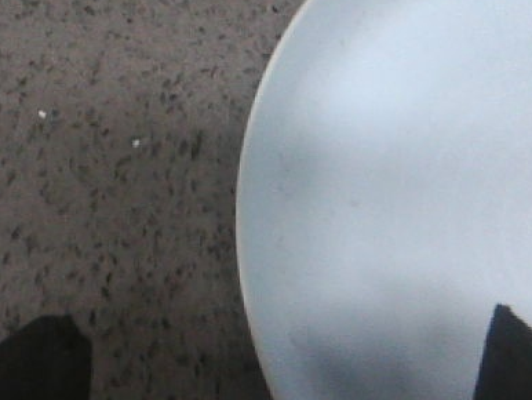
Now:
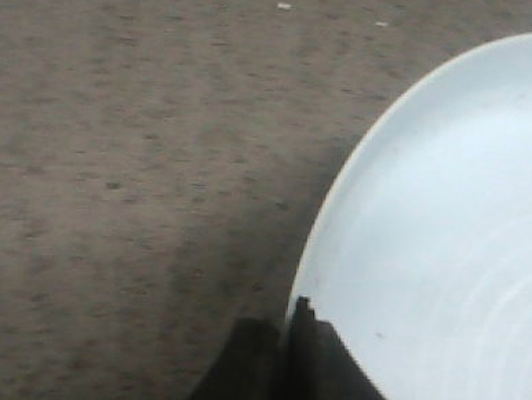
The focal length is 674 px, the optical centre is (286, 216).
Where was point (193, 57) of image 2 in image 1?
out of view
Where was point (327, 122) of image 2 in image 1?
out of view
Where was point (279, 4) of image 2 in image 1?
out of view
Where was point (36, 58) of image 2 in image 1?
out of view
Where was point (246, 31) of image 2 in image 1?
out of view
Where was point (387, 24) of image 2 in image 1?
out of view
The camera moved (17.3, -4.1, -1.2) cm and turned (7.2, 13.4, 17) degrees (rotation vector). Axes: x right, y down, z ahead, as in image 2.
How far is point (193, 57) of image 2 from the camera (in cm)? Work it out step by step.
Same point in image 1: out of view, so can't triangulate
Depth by eye ≈ 28.0 cm
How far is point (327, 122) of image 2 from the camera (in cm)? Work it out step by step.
Same point in image 1: out of view, so can't triangulate
Depth by eye ≈ 28.0 cm
